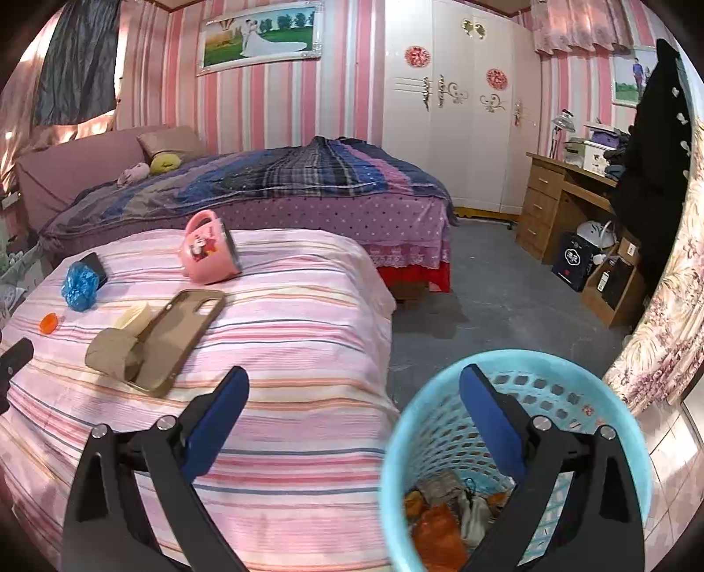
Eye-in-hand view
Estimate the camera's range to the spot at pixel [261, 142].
Roughly 2.41 m

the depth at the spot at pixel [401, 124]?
Roughly 1.89 m

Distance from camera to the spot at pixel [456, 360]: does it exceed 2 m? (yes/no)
No

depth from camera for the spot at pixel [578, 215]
Roughly 1.37 m

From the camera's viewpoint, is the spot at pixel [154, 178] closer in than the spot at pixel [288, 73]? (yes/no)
Yes

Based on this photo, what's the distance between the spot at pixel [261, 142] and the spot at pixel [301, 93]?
Roughly 0.66 m

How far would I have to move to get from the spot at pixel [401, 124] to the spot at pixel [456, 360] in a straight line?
Roughly 1.88 m

